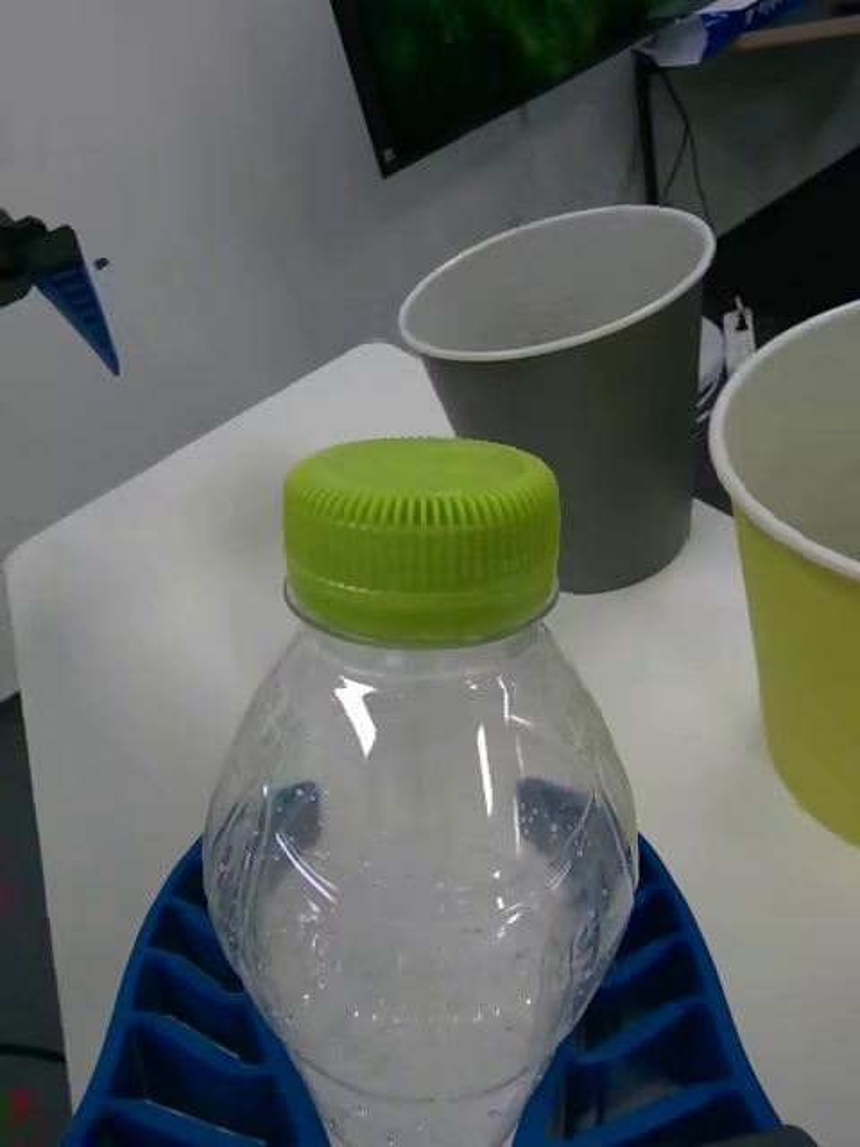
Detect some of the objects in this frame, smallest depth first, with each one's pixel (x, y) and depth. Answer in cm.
yellow paper cup: [785, 431]; 34.2 cm
gray paper cup: [572, 341]; 39.1 cm
black monitor: [427, 74]; 142.4 cm

